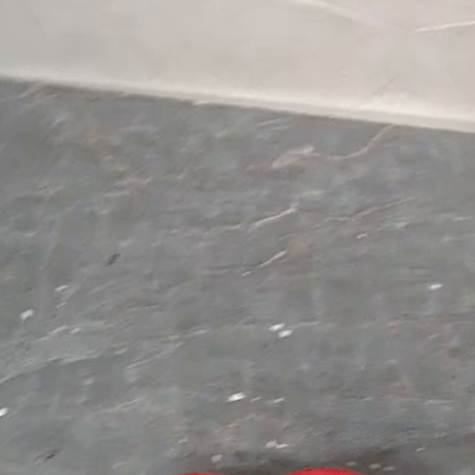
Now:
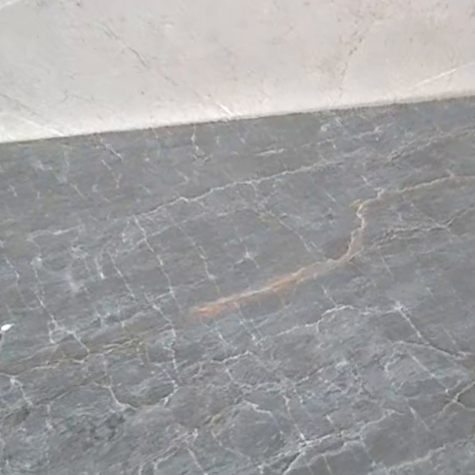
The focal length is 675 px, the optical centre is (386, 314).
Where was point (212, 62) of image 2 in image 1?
out of view
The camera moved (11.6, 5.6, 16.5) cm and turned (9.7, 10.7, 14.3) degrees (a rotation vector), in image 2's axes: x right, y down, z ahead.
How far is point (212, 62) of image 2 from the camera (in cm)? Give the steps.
In image 1: out of view, so can't triangulate
Estimated depth ≈ 42.1 cm
